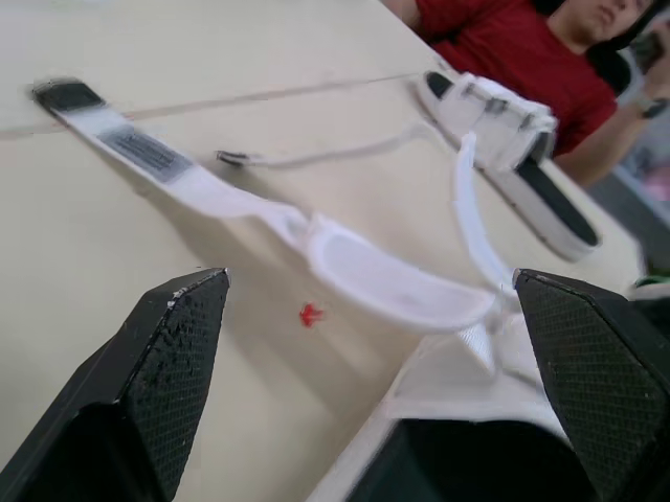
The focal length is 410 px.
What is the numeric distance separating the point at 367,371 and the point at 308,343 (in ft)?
0.105

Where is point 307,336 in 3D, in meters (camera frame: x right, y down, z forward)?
(-0.013, 0.038, 0.181)

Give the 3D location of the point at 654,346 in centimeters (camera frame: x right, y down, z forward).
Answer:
(4.9, 1.5, 6.3)

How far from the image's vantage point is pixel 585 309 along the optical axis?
0.243 ft

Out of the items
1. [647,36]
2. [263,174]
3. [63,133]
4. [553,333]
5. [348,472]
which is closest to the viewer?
[553,333]

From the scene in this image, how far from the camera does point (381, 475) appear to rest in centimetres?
13.2

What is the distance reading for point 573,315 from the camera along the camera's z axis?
0.078m

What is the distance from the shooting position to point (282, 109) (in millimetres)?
288

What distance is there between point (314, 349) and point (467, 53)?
0.930 meters

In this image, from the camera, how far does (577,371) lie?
0.249ft

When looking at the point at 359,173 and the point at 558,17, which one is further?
the point at 558,17

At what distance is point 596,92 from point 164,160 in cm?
104.0

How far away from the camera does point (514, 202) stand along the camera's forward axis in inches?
16.38

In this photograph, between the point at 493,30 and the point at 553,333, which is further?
the point at 493,30

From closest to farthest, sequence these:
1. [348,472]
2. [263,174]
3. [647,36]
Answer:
[348,472] < [263,174] < [647,36]

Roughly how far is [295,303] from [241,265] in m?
0.030

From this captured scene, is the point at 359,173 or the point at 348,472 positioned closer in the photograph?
the point at 348,472

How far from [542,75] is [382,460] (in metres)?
0.987

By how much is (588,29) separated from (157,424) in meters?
1.126

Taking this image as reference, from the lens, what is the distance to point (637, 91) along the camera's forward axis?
0.791m

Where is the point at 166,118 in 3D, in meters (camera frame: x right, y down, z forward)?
(-0.090, -0.070, 0.217)

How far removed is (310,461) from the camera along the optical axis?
0.146 metres

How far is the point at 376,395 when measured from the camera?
0.184m
